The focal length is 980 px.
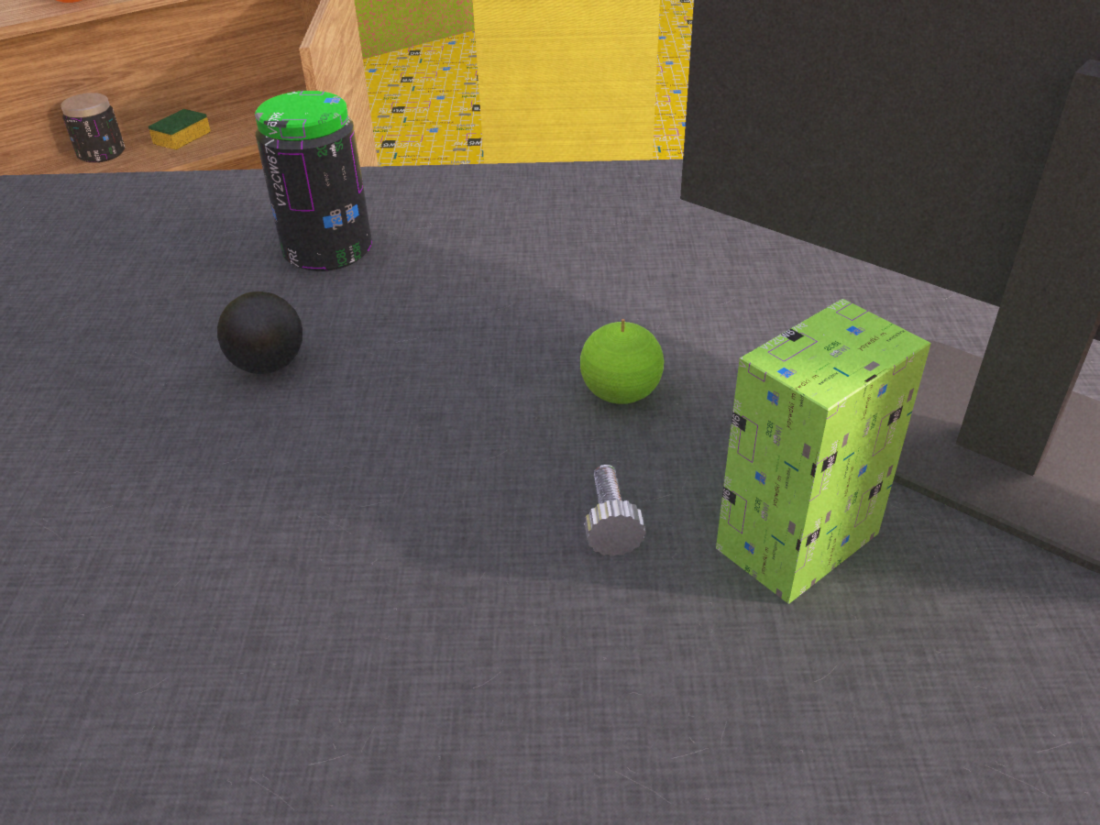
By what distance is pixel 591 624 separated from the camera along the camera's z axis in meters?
0.600

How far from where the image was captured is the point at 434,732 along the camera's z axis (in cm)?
54.5

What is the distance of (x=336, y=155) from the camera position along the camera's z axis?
861 millimetres

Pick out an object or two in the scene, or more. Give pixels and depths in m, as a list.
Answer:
- ball (259,332): 0.760 m
- jar (313,179): 0.862 m

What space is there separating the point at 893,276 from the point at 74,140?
138.4cm

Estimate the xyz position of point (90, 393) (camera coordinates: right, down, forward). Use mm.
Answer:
(-372, -15, 790)

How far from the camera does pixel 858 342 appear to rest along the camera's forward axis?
0.553 m

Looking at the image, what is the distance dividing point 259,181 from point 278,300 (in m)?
0.357

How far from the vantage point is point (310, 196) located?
0.872 meters

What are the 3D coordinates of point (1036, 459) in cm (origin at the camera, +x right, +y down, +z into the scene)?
(33.3, 3.2, 66.8)

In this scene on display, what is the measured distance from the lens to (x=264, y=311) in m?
0.764

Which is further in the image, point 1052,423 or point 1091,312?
point 1052,423

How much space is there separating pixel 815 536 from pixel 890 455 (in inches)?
2.77

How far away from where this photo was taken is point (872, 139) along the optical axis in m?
0.656

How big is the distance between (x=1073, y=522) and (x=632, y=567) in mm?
292

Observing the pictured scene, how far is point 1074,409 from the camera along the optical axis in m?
0.731

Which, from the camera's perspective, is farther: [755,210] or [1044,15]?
[755,210]
